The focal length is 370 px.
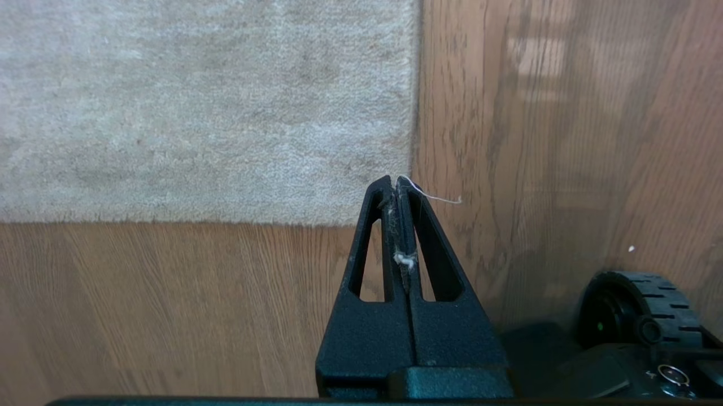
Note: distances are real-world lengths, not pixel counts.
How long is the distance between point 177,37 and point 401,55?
0.255 m

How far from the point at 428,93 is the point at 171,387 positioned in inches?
25.54

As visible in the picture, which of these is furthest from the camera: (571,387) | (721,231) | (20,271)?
(20,271)

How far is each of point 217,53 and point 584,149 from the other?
0.454 m

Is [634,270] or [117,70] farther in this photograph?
[634,270]

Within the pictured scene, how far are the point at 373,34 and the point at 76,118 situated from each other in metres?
0.384

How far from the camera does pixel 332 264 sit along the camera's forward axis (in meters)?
0.530

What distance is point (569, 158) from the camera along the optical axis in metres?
0.456

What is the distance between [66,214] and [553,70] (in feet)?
2.199

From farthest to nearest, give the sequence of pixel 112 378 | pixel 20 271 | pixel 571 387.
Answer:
1. pixel 112 378
2. pixel 20 271
3. pixel 571 387

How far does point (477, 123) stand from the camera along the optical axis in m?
0.445

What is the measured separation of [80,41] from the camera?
0.418 meters

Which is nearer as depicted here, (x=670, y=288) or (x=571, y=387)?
(x=571, y=387)

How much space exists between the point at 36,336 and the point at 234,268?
1.289ft

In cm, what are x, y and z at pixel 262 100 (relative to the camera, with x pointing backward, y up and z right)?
(-43.4, 13.1, -11.9)

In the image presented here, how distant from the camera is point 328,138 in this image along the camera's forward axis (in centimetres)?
44.3

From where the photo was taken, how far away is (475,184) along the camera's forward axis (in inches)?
18.68

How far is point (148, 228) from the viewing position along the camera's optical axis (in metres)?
0.524

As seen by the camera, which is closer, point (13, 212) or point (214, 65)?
point (214, 65)

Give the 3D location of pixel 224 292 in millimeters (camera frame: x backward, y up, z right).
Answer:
(-558, -128, -211)

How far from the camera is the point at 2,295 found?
58.6cm

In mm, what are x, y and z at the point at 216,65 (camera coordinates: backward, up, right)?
(-421, 168, -170)

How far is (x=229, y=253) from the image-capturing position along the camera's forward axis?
20.88 inches
